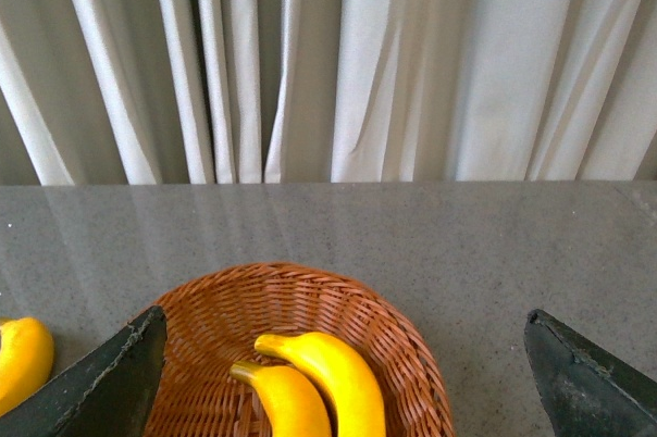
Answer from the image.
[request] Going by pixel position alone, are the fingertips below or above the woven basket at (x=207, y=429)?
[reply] In the 2D image, the fingertips are above the woven basket at (x=207, y=429).
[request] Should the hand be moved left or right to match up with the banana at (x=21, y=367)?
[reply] That's left.
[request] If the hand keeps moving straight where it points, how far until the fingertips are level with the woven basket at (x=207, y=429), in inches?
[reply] 4.6 in.
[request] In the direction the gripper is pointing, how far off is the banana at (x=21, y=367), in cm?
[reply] That'd be 15.8 cm.
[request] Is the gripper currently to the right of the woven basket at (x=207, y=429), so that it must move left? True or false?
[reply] True.
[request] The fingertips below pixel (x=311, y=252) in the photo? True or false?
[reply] True.
